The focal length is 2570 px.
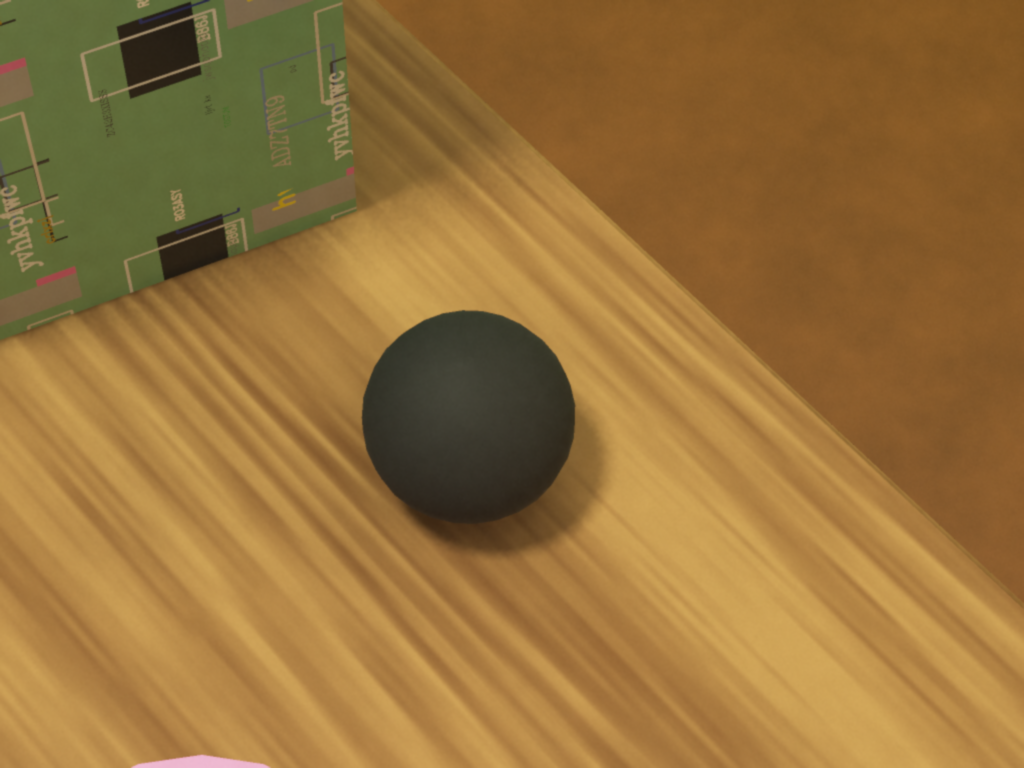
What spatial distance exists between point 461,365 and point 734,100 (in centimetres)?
122.1

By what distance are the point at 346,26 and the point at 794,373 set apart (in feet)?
3.327

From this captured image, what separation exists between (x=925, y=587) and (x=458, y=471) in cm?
10.3

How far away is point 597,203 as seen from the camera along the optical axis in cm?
166.2

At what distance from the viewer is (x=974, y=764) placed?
1.689ft

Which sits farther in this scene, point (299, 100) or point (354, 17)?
point (354, 17)

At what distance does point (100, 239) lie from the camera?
1.799 feet

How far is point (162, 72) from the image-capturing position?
0.512m

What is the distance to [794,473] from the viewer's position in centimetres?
54.9

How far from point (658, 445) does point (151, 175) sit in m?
0.122

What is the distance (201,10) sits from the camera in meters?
0.502

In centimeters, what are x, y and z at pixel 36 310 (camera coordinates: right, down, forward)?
(-10.3, -1.6, 55.9)

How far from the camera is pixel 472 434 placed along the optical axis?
1.665 feet

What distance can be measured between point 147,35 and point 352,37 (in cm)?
11.3

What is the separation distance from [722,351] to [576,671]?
0.084 meters

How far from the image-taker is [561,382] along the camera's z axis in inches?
20.50

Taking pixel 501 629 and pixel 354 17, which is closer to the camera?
pixel 501 629

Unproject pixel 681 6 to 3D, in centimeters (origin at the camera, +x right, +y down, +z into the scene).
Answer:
(11.5, -25.6, 174.7)

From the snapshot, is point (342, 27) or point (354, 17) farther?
point (354, 17)

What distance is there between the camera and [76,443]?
55.0 cm

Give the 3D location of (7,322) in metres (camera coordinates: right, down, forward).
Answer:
(-0.109, -0.013, 0.558)
